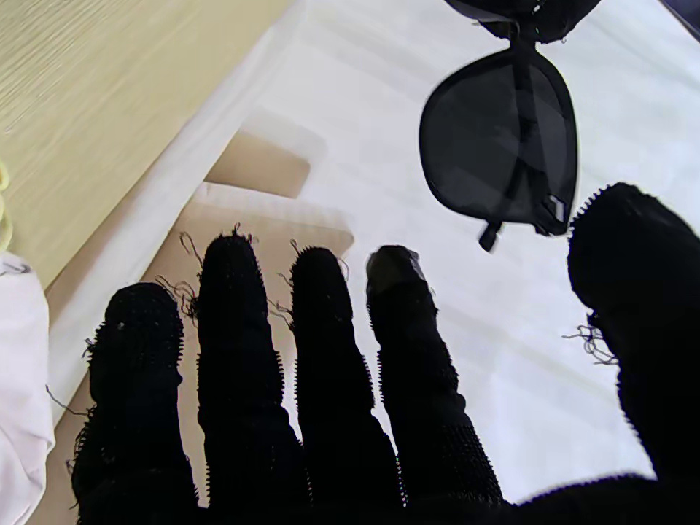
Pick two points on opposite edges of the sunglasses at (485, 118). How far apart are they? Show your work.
Actual size ≈ 5.5 cm
Edge pixels: (424, 111), (576, 129)
Size in the image = sqrt((576 - 424)^2 + (129 - 111)^2) = 153 px
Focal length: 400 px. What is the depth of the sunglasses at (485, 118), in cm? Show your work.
Depth = focal length * actual size / size in the image = 400 * 5.5 / 153 = 14.4 cm
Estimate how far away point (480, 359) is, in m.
0.55
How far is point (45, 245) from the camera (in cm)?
36.1
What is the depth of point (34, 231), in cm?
33.7
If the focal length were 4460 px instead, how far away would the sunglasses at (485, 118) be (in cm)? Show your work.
Depth = focal length * actual size / size in the image = 4460 * 5.5 / 153 = 160.3 cm
